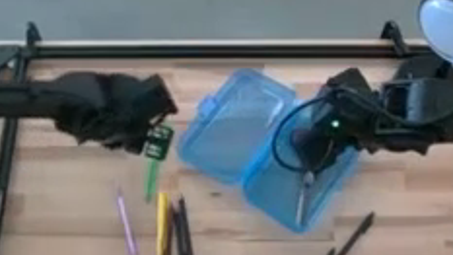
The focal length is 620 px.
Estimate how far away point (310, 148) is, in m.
0.876
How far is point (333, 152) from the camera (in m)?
0.886
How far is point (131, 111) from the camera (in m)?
0.873
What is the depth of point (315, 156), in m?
0.880
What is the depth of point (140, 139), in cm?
100.5
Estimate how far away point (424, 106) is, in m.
0.729
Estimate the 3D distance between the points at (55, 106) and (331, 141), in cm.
38.4
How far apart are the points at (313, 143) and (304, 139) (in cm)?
1.5
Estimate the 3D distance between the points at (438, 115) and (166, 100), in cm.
38.0
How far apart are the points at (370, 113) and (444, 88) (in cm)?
9.2
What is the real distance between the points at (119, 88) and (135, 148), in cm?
16.5
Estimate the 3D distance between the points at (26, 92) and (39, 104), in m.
0.022
